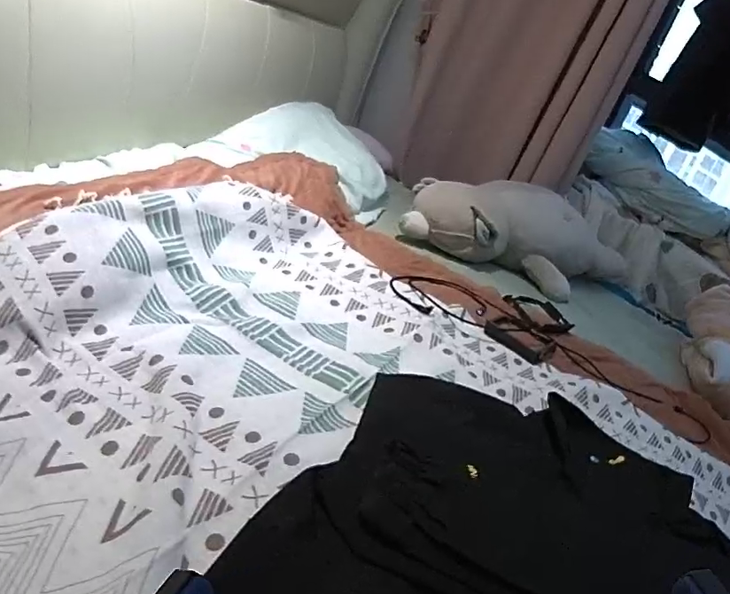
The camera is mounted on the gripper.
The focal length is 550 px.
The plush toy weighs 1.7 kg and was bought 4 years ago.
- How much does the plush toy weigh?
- 1.7 kg
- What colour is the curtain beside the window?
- The curtain is a dusty pink.
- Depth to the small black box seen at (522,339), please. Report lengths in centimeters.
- 87.2 centimetres
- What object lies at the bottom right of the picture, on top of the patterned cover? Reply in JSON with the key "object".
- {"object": "garment"}
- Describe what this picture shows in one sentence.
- A bed with a patterned cover has a dark garment, some cables and a plush toy lying on it, with a padded headboard and a curtain behind.
